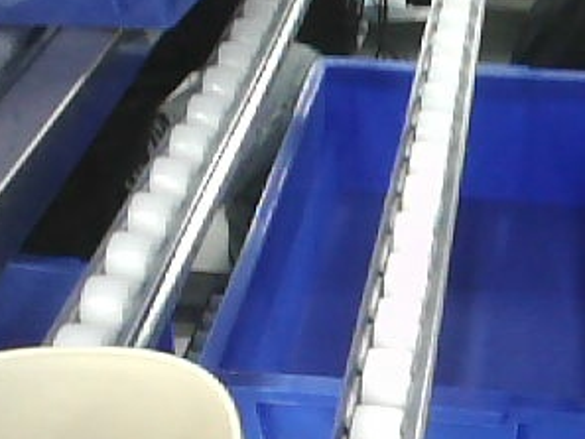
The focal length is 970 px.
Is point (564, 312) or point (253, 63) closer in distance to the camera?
point (253, 63)

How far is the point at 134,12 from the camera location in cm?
63.6

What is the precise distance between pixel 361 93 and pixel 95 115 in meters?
0.463

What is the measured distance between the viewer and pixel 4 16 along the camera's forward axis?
0.658 metres

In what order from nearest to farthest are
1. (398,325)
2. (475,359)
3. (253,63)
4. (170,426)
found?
(170,426) < (398,325) < (253,63) < (475,359)

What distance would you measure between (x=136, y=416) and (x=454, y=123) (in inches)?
12.72

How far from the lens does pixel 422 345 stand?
44.7cm

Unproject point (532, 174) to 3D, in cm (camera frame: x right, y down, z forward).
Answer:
(25.8, -5.0, 103.1)

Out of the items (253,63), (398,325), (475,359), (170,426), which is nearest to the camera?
(170,426)

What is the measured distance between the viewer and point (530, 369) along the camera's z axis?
88.4 cm

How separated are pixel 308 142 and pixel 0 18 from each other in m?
0.385

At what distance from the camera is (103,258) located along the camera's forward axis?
1.682 feet

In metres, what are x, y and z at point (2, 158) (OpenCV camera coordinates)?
(-0.149, -0.031, 0.540)

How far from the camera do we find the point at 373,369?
1.422 ft

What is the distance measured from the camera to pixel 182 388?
321 millimetres

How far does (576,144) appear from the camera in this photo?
3.286 feet

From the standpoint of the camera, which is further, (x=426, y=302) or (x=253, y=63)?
(x=253, y=63)

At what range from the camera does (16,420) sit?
33.9 cm

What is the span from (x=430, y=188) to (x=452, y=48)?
16.6cm

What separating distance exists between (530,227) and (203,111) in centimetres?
52.0

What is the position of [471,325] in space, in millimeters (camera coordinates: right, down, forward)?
(174, 103, 934)

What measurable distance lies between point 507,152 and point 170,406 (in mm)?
761
